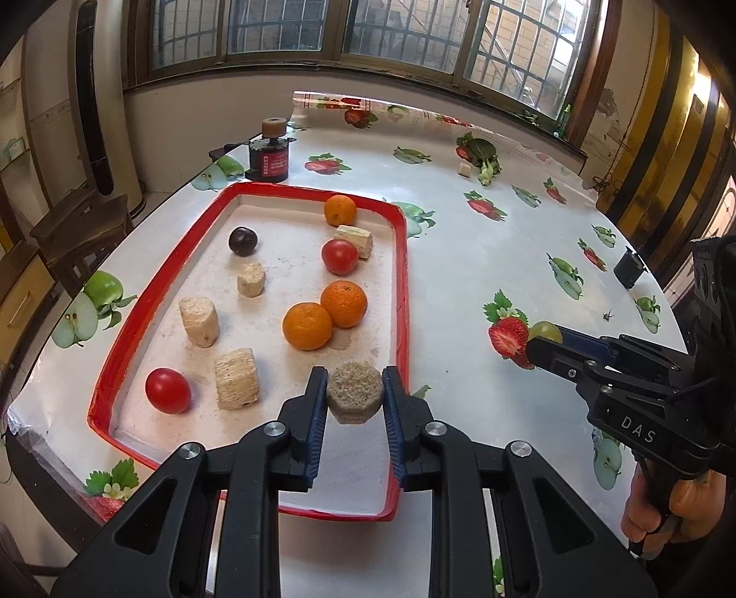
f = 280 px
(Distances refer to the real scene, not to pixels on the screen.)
range pixel (345, 473) to pixel (301, 246) = 21.1 cm.
viewer distance to pixel (522, 282) = 30.2 cm.
farther item, pixel (215, 147) vs pixel (163, 445) = Pixel (215, 147).
